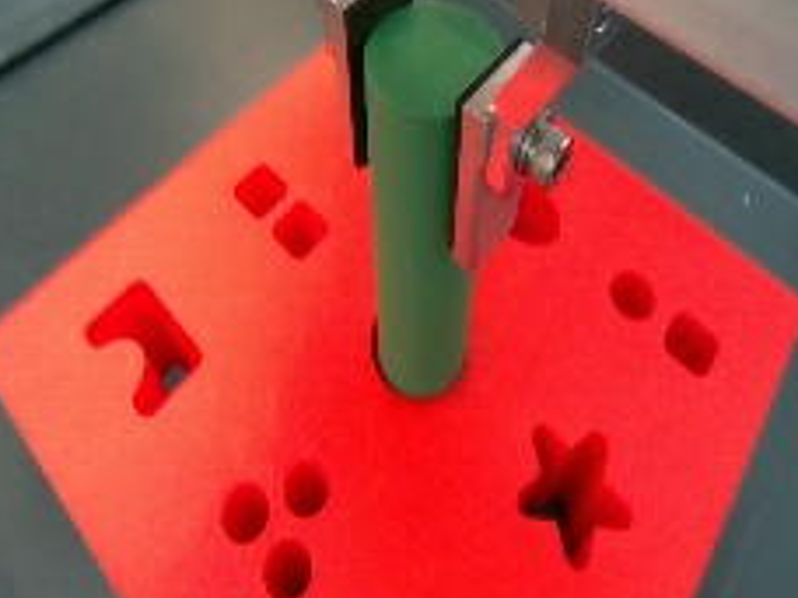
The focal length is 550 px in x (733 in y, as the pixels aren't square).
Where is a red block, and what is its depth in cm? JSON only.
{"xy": [299, 540], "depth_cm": 16.9}
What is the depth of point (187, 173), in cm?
23.5
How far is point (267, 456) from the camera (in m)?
0.181
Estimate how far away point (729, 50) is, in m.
0.068
